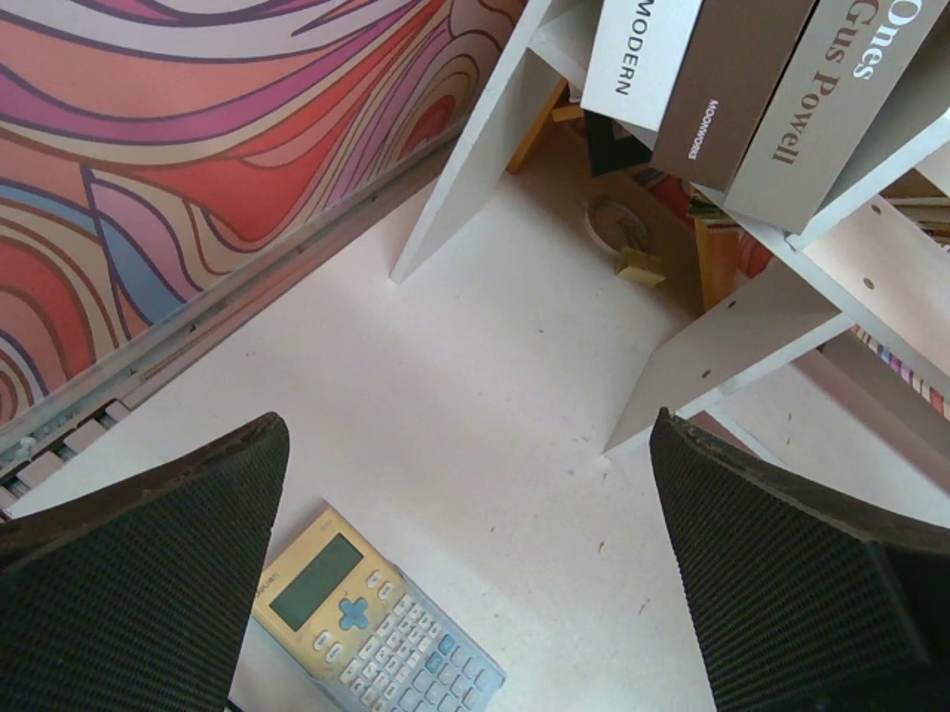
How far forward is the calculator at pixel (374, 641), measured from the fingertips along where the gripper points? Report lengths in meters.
0.010 m.
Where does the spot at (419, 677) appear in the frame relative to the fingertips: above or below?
Below.
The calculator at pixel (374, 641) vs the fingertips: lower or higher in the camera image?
Lower.
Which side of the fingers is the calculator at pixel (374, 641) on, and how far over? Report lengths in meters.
0.059 m left.
